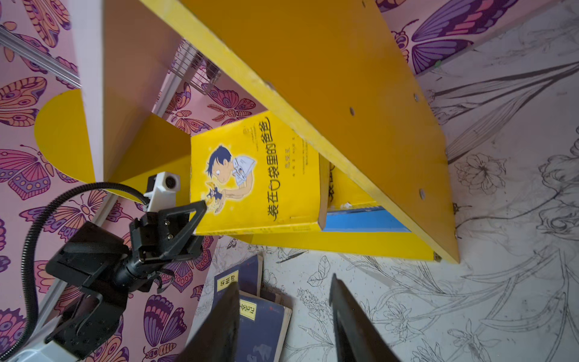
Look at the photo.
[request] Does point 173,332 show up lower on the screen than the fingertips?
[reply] Yes
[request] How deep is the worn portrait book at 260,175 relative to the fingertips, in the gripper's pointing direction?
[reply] Approx. 164 millimeters
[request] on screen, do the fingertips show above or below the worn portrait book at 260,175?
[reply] Below
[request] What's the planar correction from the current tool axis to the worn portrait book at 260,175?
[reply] Left: 26 millimeters, then down: 25 millimeters
